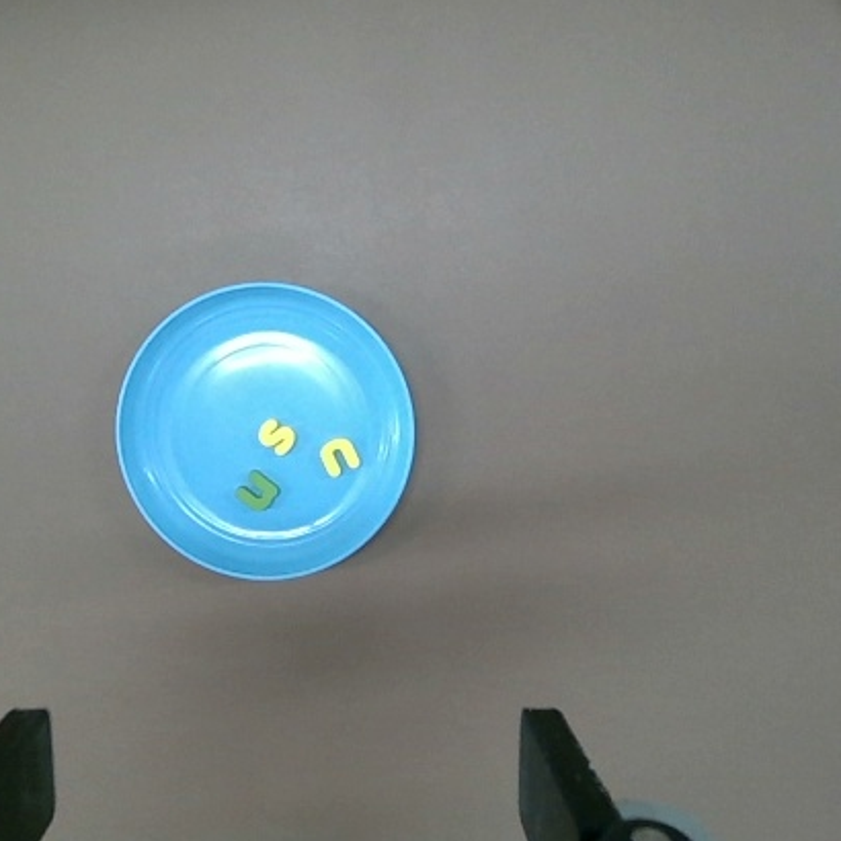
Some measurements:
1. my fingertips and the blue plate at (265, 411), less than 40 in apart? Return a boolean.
True
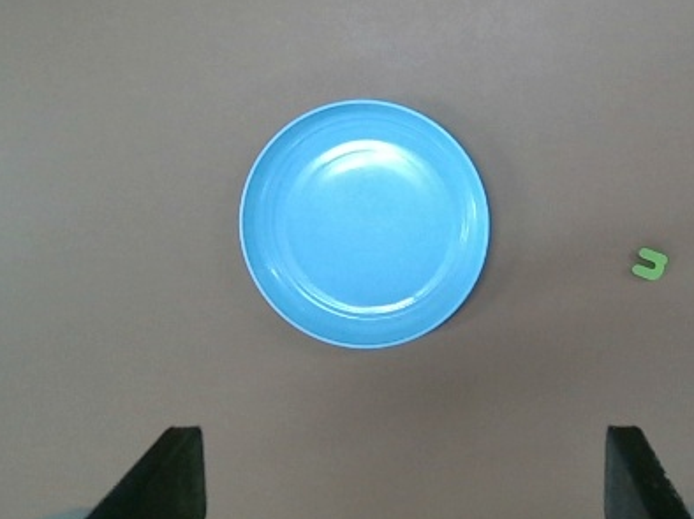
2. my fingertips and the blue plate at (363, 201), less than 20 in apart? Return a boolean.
True
